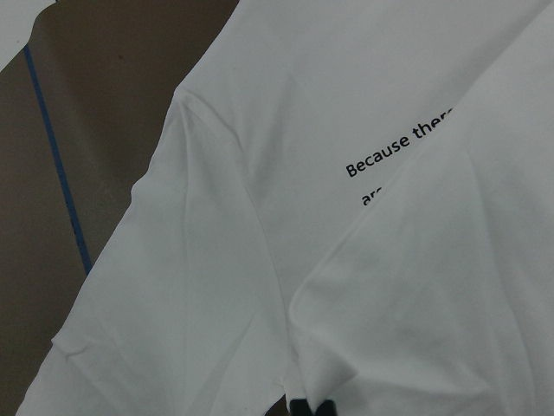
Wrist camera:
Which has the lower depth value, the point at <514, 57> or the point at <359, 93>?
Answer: Of the point at <514, 57> and the point at <359, 93>, the shallower in depth is the point at <514, 57>.
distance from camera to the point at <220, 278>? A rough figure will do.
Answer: The point at <220, 278> has a depth from the camera of 32 centimeters.
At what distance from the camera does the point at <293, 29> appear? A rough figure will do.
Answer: Looking through the camera, the point at <293, 29> is about 31 centimeters away.
